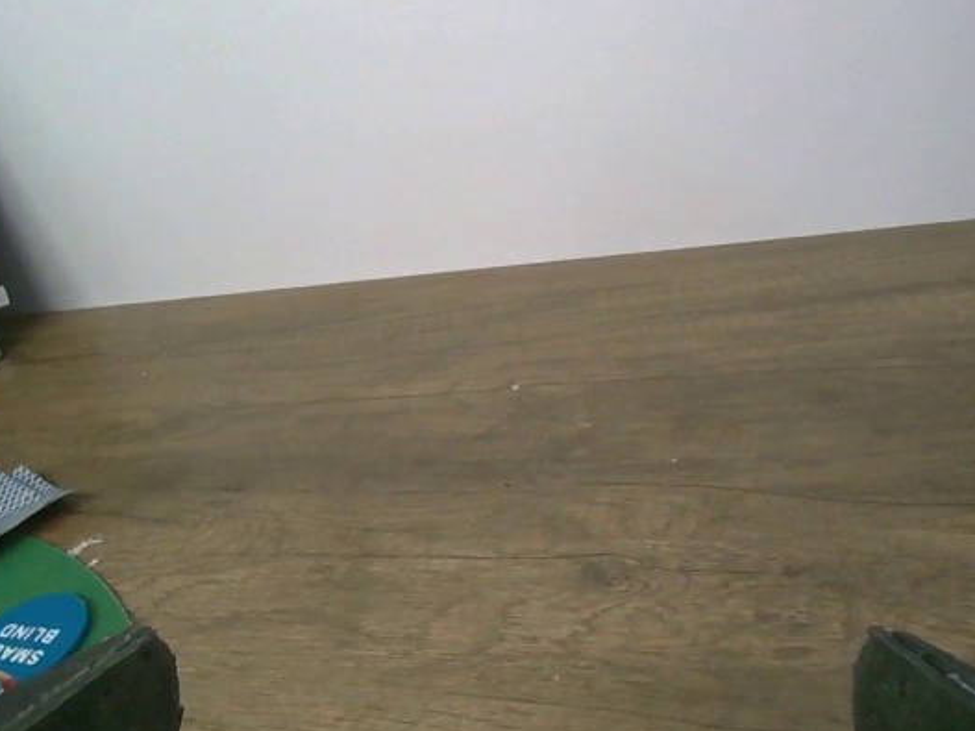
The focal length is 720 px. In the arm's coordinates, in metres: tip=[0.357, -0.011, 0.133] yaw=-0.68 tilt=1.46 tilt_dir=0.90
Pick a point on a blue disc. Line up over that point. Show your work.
Blue disc: pixel (39, 631)
Going straight down, the gripper lands: below the picture
Gap right in the picture ≈ -0.206 m
Gap up in the picture ≈ 0.131 m
Picture right, in the arm's axes = (cos(yaw), sin(yaw)) = (cos(-0.68), sin(-0.68)) = (0.778, -0.629)
Picture up, in the arm's axes = (-sin(yaw), cos(yaw)) = (0.629, 0.778)
Move = gap right · picture right + gap up · picture up = -0.206 · (0.778, -0.629) + 0.131 · (0.629, 0.778) = (-0.078, 0.231) m
Target = tip + move = (0.357, -0.011) + (-0.078, 0.231) = (0.279, 0.220) m
Length of the move = √((-0.078)² + 0.231²) = 0.244 m
Lined up already (within 0.02 m)? 0.244 ≥ 0.02, so no
